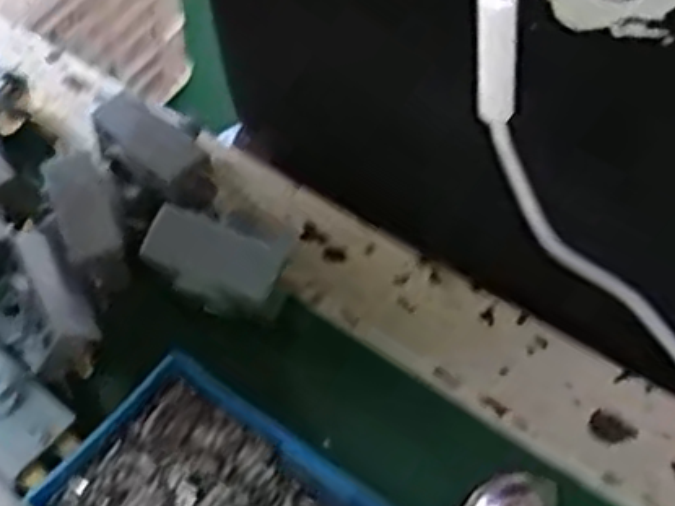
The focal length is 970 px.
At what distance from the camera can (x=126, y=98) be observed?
353 millimetres

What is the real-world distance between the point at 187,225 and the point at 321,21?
0.092 metres

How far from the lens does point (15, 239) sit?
12.47 inches

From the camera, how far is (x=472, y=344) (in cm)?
33.3

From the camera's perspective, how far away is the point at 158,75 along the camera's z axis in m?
1.289

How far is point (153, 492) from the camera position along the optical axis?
0.945 ft

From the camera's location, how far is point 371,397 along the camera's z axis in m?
0.343

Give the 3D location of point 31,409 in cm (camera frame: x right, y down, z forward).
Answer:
(-9.6, 4.9, 28.9)

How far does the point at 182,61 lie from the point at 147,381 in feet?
3.444

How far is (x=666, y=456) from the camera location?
12.36 inches

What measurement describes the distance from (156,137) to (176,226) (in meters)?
0.048

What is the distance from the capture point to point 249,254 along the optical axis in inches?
12.55

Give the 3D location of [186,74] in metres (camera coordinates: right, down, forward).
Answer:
(-0.211, -0.242, 1.308)

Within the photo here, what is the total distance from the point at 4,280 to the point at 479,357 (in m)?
0.157

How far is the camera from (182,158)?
14.11 inches

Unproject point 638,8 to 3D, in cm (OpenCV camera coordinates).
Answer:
(6.8, -5.8, 26.2)
